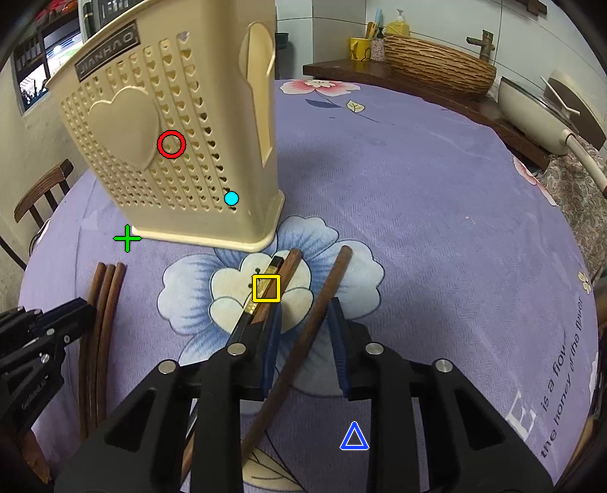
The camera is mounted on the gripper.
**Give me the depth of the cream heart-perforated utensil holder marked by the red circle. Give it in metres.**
0.091

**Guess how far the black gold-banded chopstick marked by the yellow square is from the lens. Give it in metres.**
0.133

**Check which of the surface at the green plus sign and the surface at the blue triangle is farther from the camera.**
surface at the green plus sign

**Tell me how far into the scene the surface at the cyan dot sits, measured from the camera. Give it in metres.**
0.123

